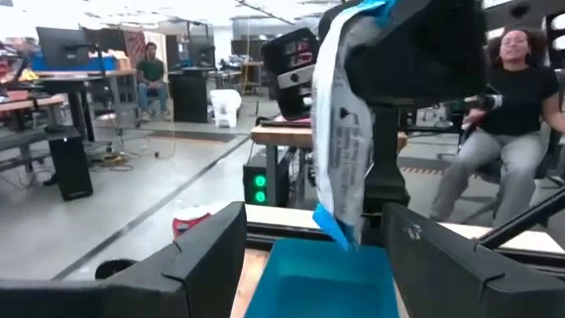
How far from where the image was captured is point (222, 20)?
5230mm

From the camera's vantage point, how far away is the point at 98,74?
13.647 feet

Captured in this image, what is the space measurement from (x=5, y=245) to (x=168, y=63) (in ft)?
12.692

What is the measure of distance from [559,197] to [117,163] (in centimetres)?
411.2

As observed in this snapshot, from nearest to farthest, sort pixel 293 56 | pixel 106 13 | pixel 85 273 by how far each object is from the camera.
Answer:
pixel 293 56, pixel 85 273, pixel 106 13

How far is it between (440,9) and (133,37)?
5890 millimetres

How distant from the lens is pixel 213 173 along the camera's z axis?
138.40 inches

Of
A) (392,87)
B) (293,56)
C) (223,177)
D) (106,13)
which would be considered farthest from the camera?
(106,13)

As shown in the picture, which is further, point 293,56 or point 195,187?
point 195,187

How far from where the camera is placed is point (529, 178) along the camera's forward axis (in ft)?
5.489

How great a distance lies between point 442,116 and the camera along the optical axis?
1.790m

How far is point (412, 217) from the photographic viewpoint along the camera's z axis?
0.292 feet

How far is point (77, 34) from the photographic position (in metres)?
3.784

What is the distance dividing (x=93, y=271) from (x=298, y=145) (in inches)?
58.57

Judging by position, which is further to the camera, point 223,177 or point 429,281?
point 223,177

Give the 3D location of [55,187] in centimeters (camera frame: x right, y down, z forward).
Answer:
(-224.9, 28.5, 318.5)

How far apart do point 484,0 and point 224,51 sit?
563.1cm

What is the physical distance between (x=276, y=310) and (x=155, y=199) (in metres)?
2.707

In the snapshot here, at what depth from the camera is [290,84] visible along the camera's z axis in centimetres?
22.3

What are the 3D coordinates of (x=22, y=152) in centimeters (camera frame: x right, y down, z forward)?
(-259.7, -6.9, 322.3)

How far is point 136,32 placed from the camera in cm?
515.1

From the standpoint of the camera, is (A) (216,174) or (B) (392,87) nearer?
(B) (392,87)

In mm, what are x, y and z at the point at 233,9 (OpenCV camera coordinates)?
(-779, -2380, 5135)
